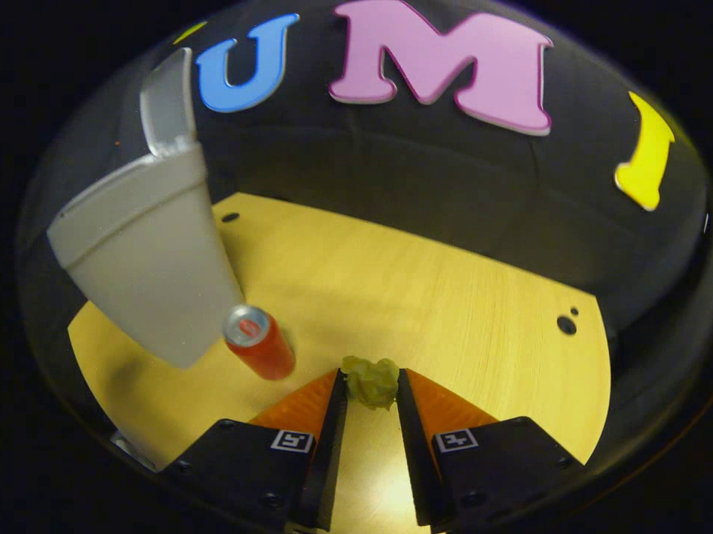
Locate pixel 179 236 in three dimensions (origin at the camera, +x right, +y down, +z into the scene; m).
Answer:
(-0.187, -0.038, 0.195)

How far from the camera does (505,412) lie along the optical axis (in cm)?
22.4

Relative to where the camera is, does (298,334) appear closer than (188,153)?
No

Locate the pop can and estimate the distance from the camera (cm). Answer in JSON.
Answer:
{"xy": [258, 342], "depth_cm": 20.3}

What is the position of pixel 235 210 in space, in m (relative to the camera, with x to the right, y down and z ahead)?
(-0.360, -0.193, 0.615)

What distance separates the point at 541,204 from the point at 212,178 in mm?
802

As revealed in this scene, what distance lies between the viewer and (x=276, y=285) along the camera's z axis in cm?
40.5

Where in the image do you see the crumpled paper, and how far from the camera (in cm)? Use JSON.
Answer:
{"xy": [371, 382], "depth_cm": 12.6}

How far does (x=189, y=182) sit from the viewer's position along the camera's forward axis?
0.176 meters

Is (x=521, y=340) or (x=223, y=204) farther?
(x=223, y=204)

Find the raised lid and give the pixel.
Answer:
(169, 104)

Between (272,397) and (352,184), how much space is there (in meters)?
0.465

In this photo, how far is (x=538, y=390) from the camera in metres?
0.242

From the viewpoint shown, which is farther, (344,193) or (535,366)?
(344,193)

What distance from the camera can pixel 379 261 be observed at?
0.463 meters

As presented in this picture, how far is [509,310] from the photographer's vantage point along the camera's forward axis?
374mm

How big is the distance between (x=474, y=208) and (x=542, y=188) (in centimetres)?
14.8

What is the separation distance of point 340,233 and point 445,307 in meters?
0.291

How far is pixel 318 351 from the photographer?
0.311 metres

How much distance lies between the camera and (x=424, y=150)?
0.347 metres
